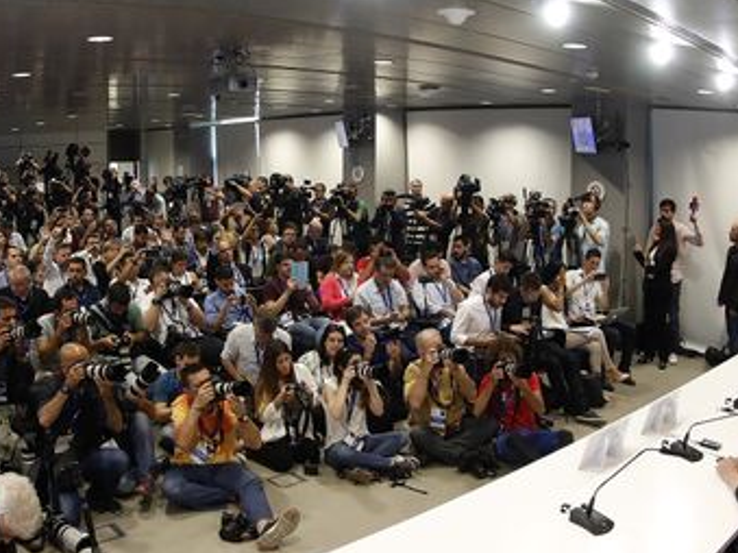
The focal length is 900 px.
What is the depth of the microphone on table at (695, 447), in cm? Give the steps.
Endpoints: (660, 454), (731, 414)
Actual size ≈ 40.9 cm
Apparent size = √((731 − 660)² + (454 − 414)²) = 81 px
Distance from the camera = focal length × actual size ÷ apparent size = 900 × 40.9 ÷ 81 = 454.4 cm
